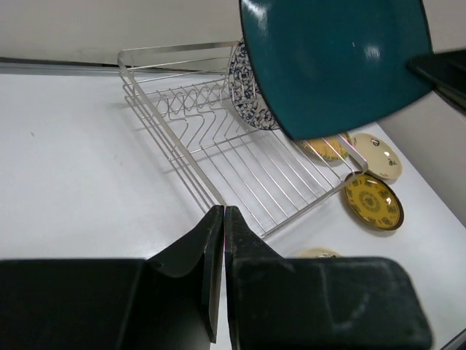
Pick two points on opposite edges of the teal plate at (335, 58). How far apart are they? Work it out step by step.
Actual size: about 16.1 cm
Opposite edges: (253, 70), (405, 67)
Size in the image = sqrt((405 - 253)^2 + (70 - 67)^2) = 152 px
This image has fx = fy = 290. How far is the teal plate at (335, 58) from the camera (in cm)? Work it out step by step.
Distance = focal length * actual size / size in the image = 290 * 16.1 / 152 = 30.7 cm
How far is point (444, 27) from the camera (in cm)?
71.0
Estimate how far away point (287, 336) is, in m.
0.03
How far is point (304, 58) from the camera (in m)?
0.31
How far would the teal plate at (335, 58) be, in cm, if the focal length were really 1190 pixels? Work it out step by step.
Distance = focal length * actual size / size in the image = 1190 * 16.1 / 152 = 126.0 cm
